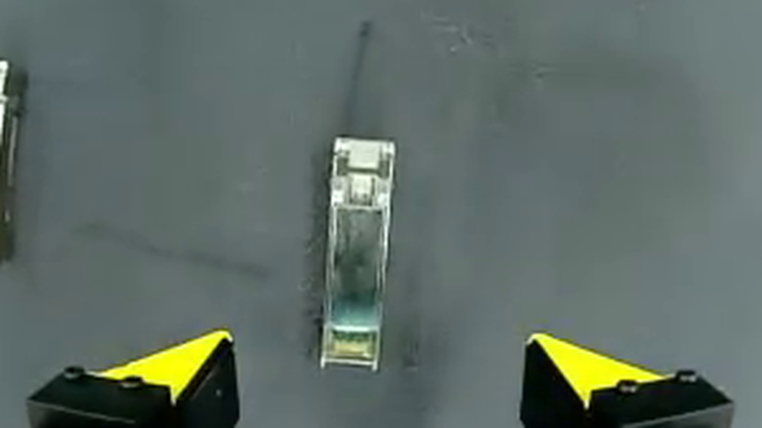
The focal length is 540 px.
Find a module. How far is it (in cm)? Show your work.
Pixel: (352, 256)
Edges: (324, 250), (387, 255)
Size in the image = sqrt((387 - 324)**2 + (255 - 250)**2) = 63 px
Physical size ~ 1.6 cm
Depth = focal length * physical size / size in the image = 540 * 1.6 / 63 = 13.7 cm
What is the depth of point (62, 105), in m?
0.130
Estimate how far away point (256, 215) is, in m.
0.134
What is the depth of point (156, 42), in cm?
13.4
